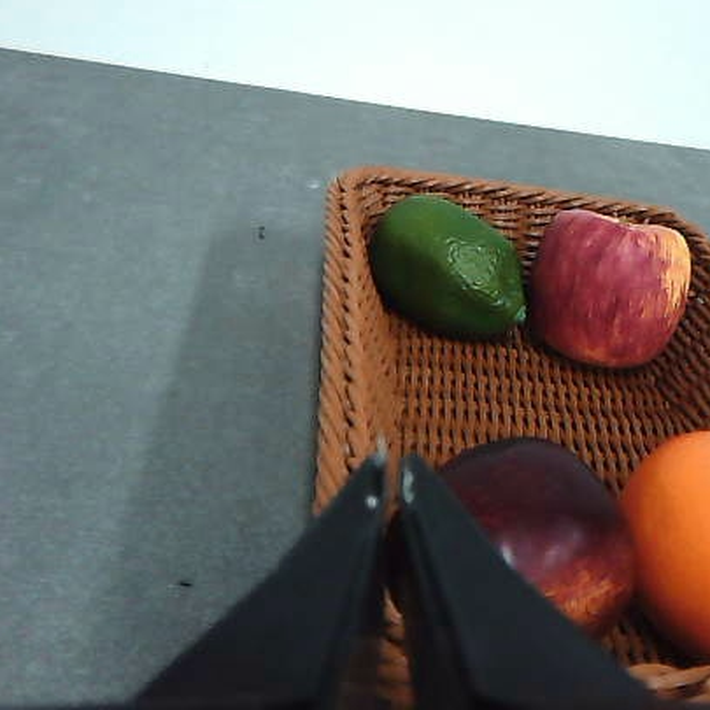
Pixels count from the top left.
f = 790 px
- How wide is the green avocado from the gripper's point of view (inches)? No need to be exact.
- Best guess: 2 in.
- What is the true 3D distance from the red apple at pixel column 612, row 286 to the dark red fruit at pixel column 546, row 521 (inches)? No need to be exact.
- Best guess: 6 in.
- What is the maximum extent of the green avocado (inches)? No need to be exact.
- It's about 3 in long.
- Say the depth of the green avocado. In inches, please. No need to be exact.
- Roughly 14 in from the viewpoint.
